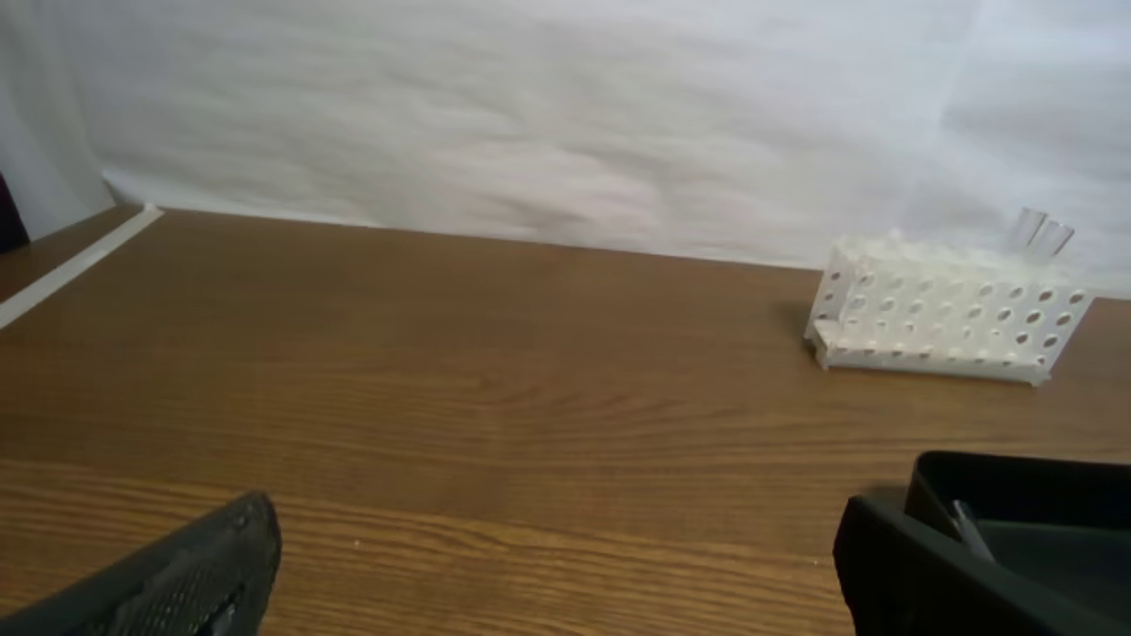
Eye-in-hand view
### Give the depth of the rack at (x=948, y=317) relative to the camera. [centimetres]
It's roughly 43.7 centimetres from the lens.

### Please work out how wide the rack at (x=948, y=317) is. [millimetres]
I'd put it at 99 millimetres.

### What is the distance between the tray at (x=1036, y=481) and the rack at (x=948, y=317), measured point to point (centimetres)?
Approximately 15.5 centimetres.

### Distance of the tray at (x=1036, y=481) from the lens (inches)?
I'd say 12.5 inches.

